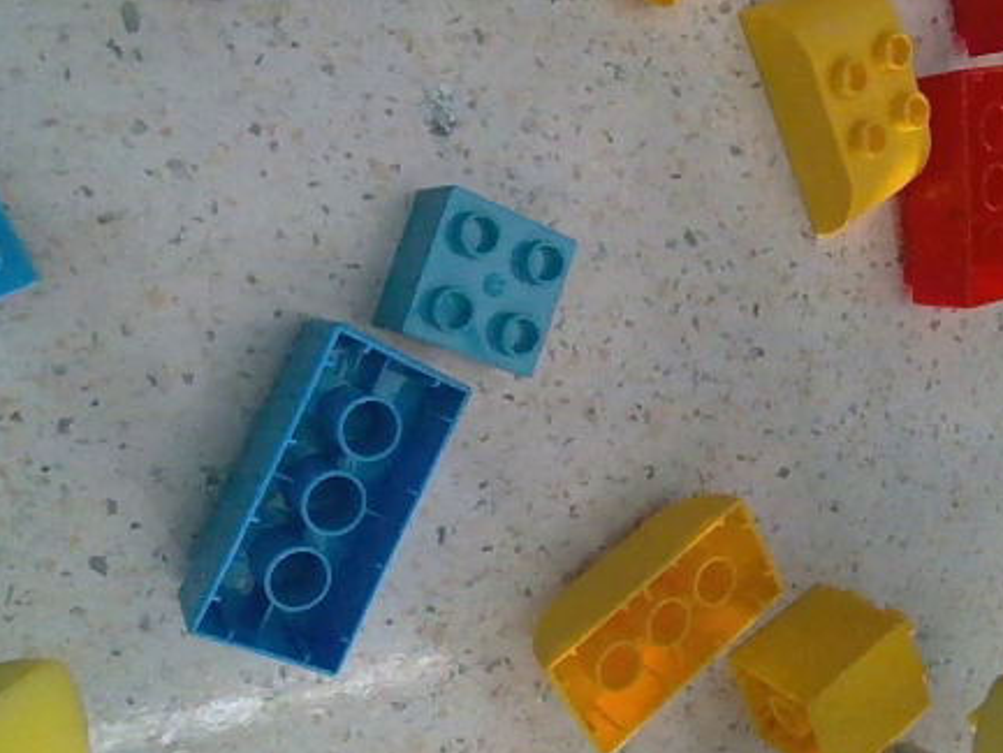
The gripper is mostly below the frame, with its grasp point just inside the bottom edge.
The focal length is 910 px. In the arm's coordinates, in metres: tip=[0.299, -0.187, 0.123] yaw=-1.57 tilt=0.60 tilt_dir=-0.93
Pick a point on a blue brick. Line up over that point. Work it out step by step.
Blue brick: pixel (332, 492)
Spot straight below the gripper: (296, 508)
Error right in the image ≈ 0.008 m
Error up in the image ≈ 0.002 m
Image right, in the arm's axes = (cos(yaw), sin(yaw)) = (cos(-1.57), sin(-1.57)) = (0.001, -1.000)
Image up, in the arm's axes = (-sin(yaw), cos(yaw)) = (1.000, 0.001)
Move = error right × image right + error up × image up = 0.008 × (0.001, -1.000) + 0.002 × (1.000, 0.001) = (0.002, -0.008) m
New position = tip + move = (0.299, -0.187) + (0.002, -0.008) = (0.301, -0.195) m
Distance to move = √(0.002² + (-0.008)²) = 0.008 m
Already lined up (within 0.02 m)? 0.008 < 0.02, so yes
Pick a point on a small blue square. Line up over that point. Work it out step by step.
Small blue square: pixel (480, 279)
Spot straight below the gripper: (296, 508)
Error right in the image ≈ 0.039 m
Error up in the image ≈ 0.044 m
Image right, in the arm's axes = (cos(yaw), sin(yaw)) = (cos(-1.57), sin(-1.57)) = (0.001, -1.000)
Image up, in the arm's axes = (-sin(yaw), cos(yaw)) = (1.000, 0.001)
Move = error right × image right + error up × image up = 0.039 × (0.001, -1.000) + 0.044 × (1.000, 0.001) = (0.044, -0.039) m
New position = tip + move = (0.299, -0.187) + (0.044, -0.039) = (0.343, -0.226) m
Distance to move = √(0.044² + (-0.039)²) = 0.059 m
Already lined up (within 0.02 m)? 0.059 ≥ 0.02, so no
